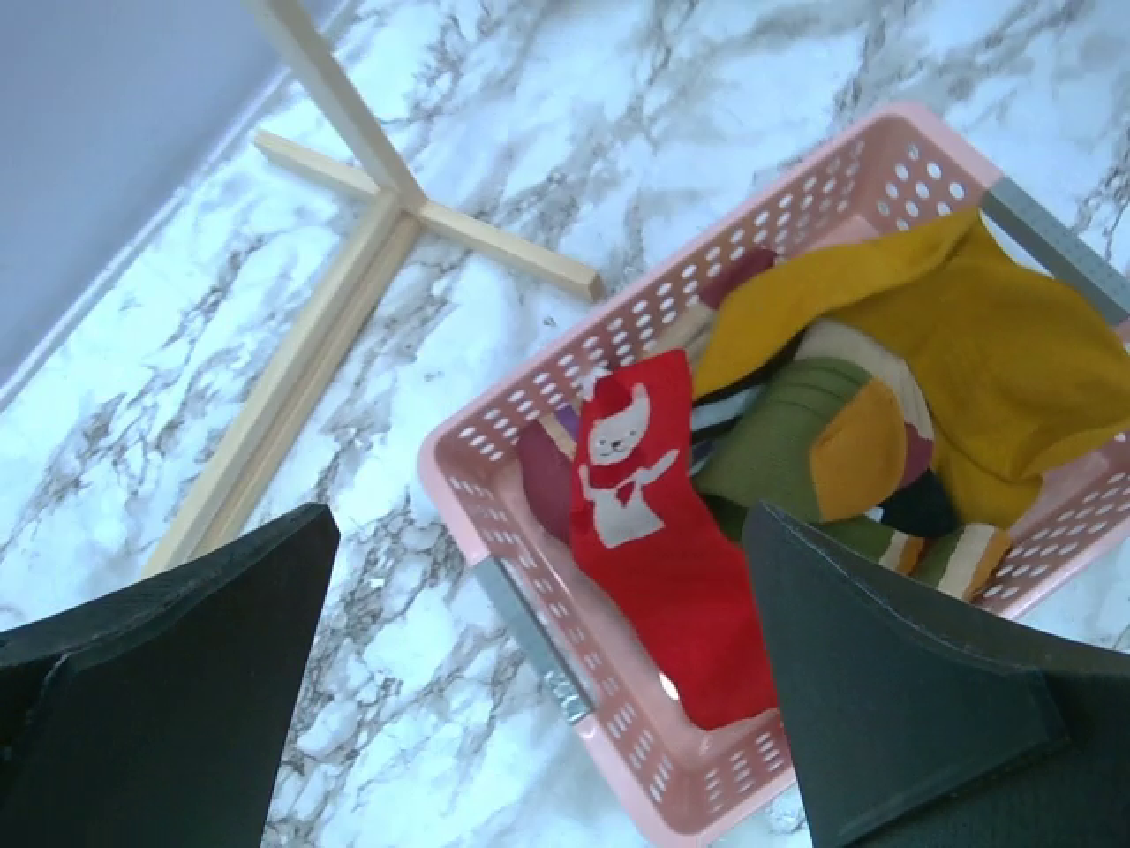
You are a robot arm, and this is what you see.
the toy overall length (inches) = No toy visible.
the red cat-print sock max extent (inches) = 7.2
